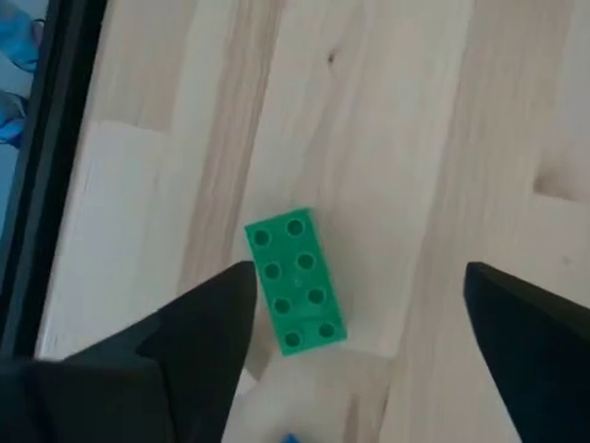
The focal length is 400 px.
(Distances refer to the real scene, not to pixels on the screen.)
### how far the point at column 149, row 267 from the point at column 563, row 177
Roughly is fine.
About 200 millimetres apart.

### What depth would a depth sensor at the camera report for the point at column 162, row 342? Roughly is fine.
Maybe 67 millimetres.

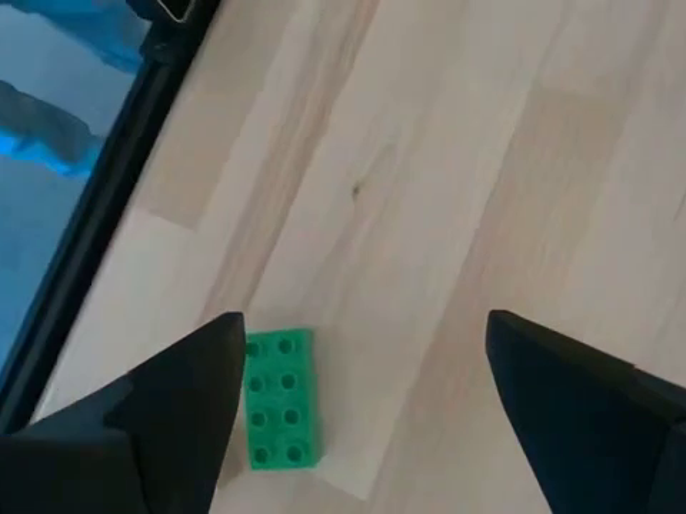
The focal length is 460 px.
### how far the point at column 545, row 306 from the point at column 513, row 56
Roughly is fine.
About 131 millimetres apart.

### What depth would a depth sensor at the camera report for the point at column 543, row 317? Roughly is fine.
Maybe 212 millimetres.

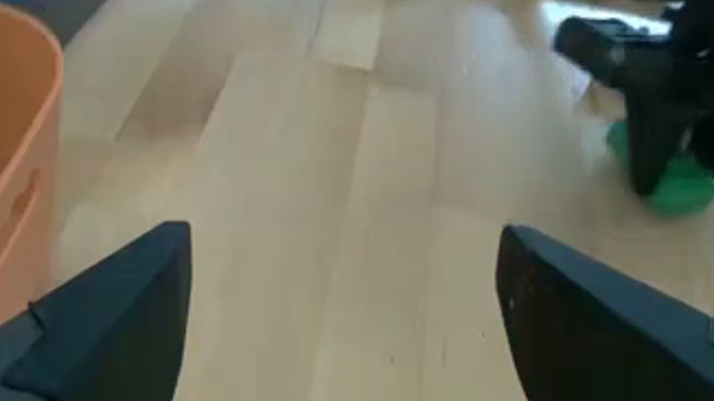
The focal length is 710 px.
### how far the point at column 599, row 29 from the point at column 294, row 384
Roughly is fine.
About 249 millimetres apart.

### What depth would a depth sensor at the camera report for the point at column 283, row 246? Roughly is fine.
Maybe 380 millimetres.

